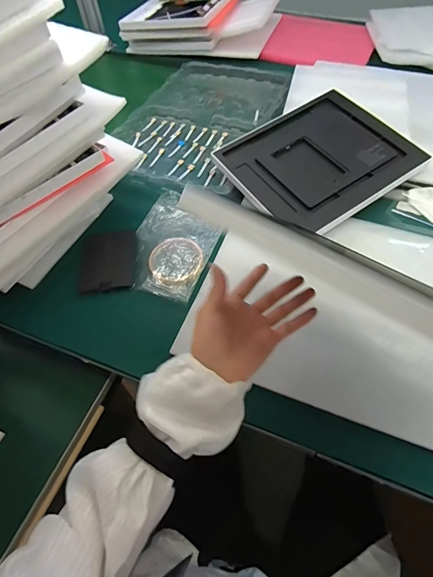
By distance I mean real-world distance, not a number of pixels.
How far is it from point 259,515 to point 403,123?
2.625ft

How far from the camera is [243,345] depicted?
367 millimetres

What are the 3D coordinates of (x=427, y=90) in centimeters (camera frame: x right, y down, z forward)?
(44.6, -41.9, 71.8)

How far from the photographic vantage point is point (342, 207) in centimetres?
56.3

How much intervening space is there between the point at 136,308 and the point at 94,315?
6.5 cm

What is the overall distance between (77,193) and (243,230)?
266mm

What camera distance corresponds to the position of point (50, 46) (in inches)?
16.01

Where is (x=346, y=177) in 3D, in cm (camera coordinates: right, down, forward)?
(22.1, -18.9, 58.8)

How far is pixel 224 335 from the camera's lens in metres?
0.358

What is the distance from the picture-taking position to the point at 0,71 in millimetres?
370

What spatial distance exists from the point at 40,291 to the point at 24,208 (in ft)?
0.477

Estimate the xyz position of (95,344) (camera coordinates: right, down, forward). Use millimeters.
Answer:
(-187, 86, 556)

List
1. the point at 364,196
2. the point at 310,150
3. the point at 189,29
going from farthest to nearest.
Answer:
the point at 189,29 → the point at 310,150 → the point at 364,196

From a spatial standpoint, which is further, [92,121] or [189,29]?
[189,29]

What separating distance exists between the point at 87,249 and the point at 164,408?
365 millimetres

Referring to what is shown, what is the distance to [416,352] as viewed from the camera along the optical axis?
46.5cm

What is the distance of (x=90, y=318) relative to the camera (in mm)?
560

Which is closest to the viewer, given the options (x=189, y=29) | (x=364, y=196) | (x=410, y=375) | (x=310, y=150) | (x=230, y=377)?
(x=230, y=377)

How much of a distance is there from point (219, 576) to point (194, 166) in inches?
25.44

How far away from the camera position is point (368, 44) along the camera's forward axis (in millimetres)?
936

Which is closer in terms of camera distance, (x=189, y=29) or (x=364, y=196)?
(x=364, y=196)

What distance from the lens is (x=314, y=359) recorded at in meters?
0.509

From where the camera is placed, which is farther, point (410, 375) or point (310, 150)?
point (310, 150)
